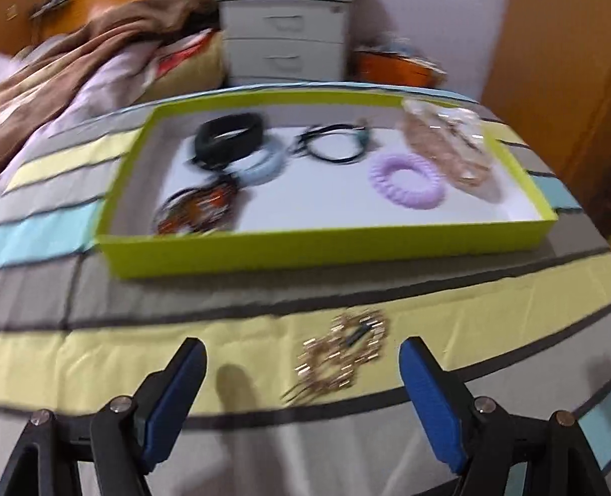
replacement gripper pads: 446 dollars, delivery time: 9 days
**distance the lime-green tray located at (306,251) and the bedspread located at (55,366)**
14.8 centimetres

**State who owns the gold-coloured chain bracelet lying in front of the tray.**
I can't tell who owns the bracelet from the photo.

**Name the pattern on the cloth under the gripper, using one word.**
Striped

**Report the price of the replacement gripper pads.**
The replacement gripper pads cost 446 dollars.

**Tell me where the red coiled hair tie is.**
The coiled one is lilac, not red; it's in the tray.

